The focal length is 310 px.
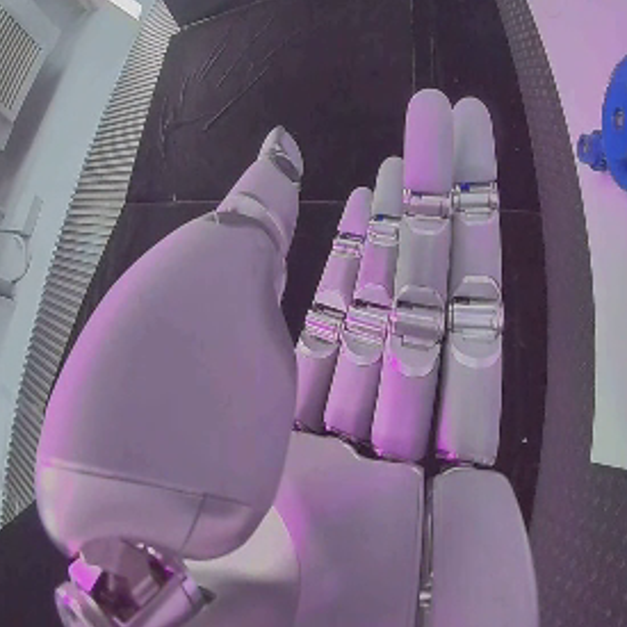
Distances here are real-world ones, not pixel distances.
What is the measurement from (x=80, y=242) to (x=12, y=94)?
1.170 meters

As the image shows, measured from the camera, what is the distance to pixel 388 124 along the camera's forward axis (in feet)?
2.463

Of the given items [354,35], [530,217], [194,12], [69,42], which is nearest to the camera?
[530,217]

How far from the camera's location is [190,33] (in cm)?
105.8

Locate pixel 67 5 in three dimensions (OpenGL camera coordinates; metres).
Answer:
(-1.718, 1.735, -1.256)

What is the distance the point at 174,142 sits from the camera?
0.970m

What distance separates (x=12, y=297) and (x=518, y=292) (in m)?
2.087

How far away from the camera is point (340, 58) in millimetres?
817

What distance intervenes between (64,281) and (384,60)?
141.9 cm

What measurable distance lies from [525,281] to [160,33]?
171.2cm

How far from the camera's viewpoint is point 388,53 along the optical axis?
2.547 feet

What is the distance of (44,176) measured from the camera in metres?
1.217

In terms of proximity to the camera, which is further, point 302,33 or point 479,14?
point 302,33

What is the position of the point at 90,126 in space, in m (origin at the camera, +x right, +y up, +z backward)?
(-1.140, 0.751, -1.183)

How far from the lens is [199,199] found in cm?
89.1

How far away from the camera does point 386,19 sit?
79.2cm

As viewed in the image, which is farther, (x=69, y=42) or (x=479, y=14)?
(x=69, y=42)

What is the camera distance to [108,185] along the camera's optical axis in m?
1.060

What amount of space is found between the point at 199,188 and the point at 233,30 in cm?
58.1

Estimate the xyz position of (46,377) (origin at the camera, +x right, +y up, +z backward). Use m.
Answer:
(-1.102, -0.266, -0.990)

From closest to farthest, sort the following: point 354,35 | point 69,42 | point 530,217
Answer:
1. point 530,217
2. point 354,35
3. point 69,42

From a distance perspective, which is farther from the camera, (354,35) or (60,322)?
(60,322)

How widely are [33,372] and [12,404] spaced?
212 millimetres
